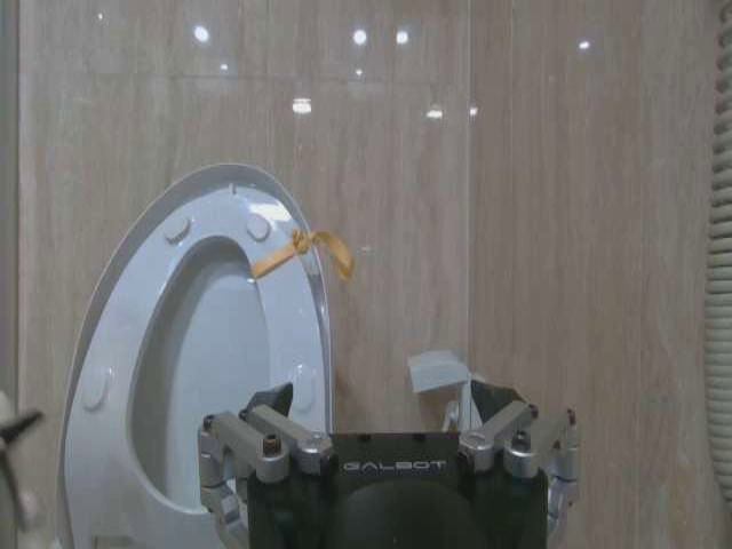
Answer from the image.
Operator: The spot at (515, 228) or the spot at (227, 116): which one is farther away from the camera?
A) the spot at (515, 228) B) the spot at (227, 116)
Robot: B
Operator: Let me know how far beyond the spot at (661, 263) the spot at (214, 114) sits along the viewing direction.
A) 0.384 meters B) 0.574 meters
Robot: B
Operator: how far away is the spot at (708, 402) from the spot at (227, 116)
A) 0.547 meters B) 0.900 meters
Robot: B
